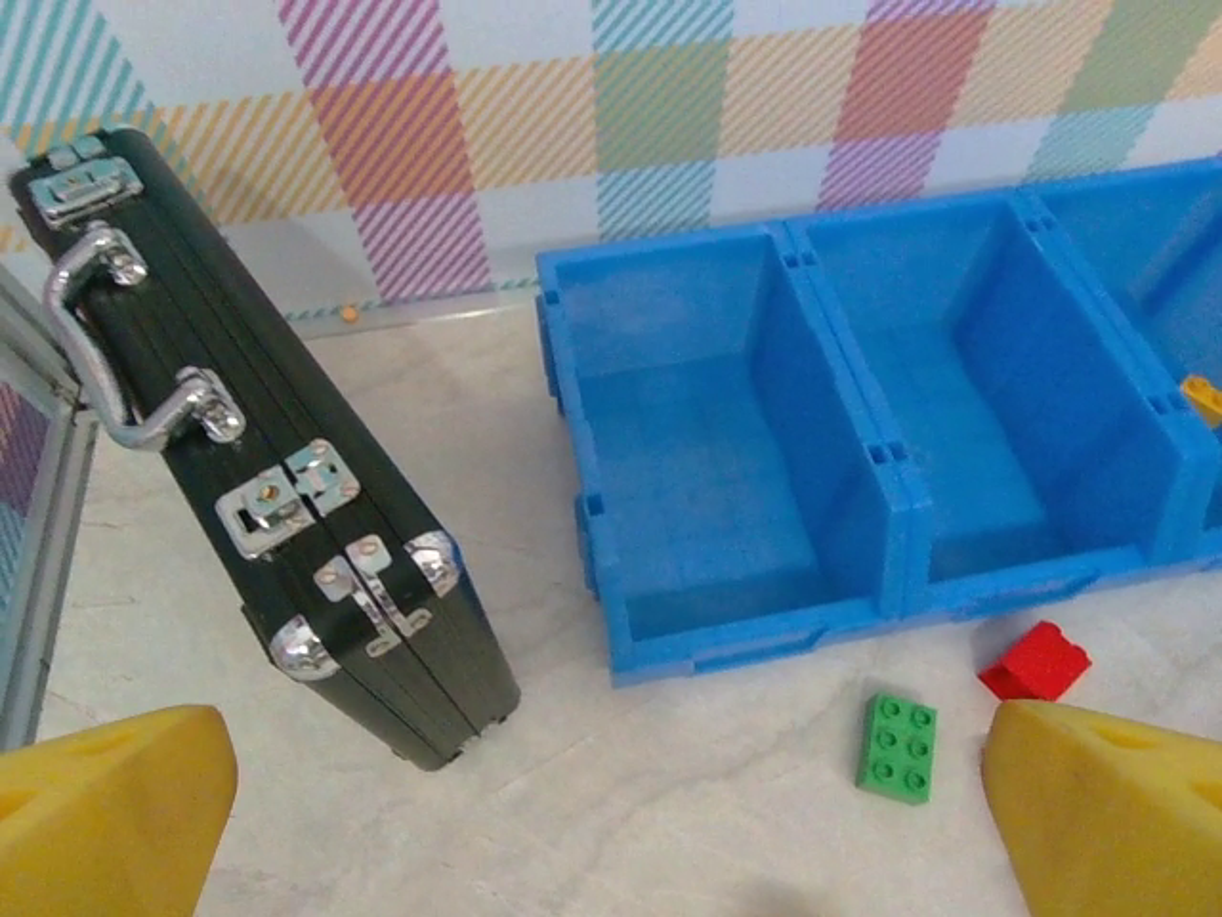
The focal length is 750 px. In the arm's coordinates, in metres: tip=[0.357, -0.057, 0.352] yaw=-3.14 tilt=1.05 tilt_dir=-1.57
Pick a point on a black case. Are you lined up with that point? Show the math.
Black case: at (363, 610)
Where the gripper would land if it went straight down: (606, 907)
Error right in the image ≈ -0.073 m
Error up in the image ≈ 0.067 m
Image right, in the arm's axes = (cos(yaw), sin(yaw)) = (cos(-3.14), sin(-3.14)) = (-1.000, -0.002)
Image up, in the arm's axes = (-sin(yaw), cos(yaw)) = (0.002, -1.000)
Move = error right × image right + error up × image up = -0.073 × (-1.000, -0.002) + 0.067 × (0.002, -1.000) = (0.073, -0.067) m
Target = tip + move = (0.357, -0.057) + (0.073, -0.067) = (0.430, -0.124) m
Length of the move = √(0.073² + (-0.067)²) = 0.099 m
Lined up (within 0.02 m)? 0.099 ≥ 0.02, so no
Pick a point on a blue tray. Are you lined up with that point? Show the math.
Blue tray: at (863, 421)
Where the gripper would land if it went straight down: (606, 907)
Error right in the image ≈ 0.133 m
Error up in the image ≈ 0.206 m
Image right, in the arm's axes = (cos(yaw), sin(yaw)) = (cos(-3.14), sin(-3.14)) = (-1.000, -0.002)
Image up, in the arm's axes = (-sin(yaw), cos(yaw)) = (0.002, -1.000)
Move = error right × image right + error up × image up = 0.133 × (-1.000, -0.002) + 0.206 × (0.002, -1.000) = (-0.133, -0.206) m
Target = tip + move = (0.357, -0.057) + (-0.133, -0.206) = (0.224, -0.263) m
Length of the move = √((-0.133)² + (-0.206)²) = 0.245 m
Lined up (within 0.02 m)? 0.245 ≥ 0.02, so no
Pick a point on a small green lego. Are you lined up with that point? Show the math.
Small green lego: at (898, 746)
Where the gripper would land if it went straight down: (606, 907)
Error right in the image ≈ 0.152 m
Error up in the image ≈ 0.070 m
Image right, in the arm's axes = (cos(yaw), sin(yaw)) = (cos(-3.14), sin(-3.14)) = (-1.000, -0.002)
Image up, in the arm's axes = (-sin(yaw), cos(yaw)) = (0.002, -1.000)
Move = error right × image right + error up × image up = 0.152 × (-1.000, -0.002) + 0.070 × (0.002, -1.000) = (-0.152, -0.070) m
Target = tip + move = (0.357, -0.057) + (-0.152, -0.070) = (0.205, -0.127) m
Length of the move = √((-0.152)² + (-0.070)²) = 0.167 m
Lined up (within 0.02 m)? 0.167 ≥ 0.02, so no
